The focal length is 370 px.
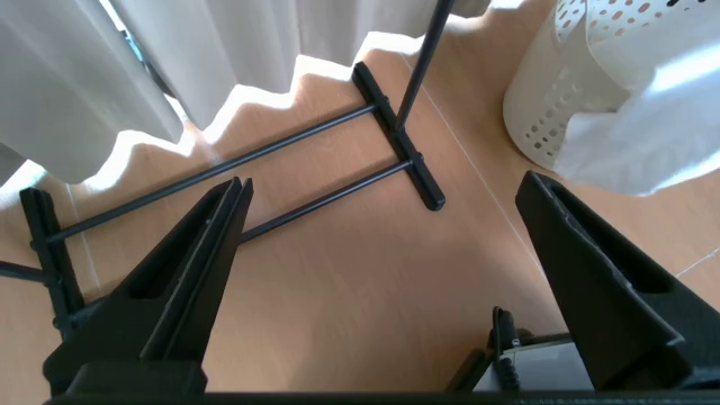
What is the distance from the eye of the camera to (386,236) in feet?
2.638

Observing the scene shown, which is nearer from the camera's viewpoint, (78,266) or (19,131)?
(19,131)

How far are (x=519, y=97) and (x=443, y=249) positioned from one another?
38.2 centimetres

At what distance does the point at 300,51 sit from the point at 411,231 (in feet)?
1.633

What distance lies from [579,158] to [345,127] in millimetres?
491

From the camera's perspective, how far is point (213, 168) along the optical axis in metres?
0.805

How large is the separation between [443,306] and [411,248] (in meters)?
0.139

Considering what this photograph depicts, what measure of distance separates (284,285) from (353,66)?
0.545 meters

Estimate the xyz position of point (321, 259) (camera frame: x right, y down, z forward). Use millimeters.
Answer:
(-74, 120, 777)

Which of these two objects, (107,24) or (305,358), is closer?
(107,24)

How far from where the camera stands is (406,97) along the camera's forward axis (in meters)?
0.720

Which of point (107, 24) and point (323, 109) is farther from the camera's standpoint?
point (323, 109)

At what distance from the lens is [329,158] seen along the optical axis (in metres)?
0.852

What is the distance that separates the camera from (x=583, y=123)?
587 mm

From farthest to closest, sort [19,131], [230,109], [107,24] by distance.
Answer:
[230,109], [19,131], [107,24]

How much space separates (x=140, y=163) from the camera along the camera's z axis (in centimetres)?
80.8

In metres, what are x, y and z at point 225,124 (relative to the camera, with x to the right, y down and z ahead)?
(-0.304, -0.182, 0.858)

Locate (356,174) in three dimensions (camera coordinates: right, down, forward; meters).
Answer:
(-0.001, -0.063, 0.844)

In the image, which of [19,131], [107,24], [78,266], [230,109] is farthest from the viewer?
[230,109]

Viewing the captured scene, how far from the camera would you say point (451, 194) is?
2.783 feet

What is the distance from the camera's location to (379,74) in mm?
935

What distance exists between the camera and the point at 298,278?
2.499 feet

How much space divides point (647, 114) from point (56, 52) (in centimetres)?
89.0
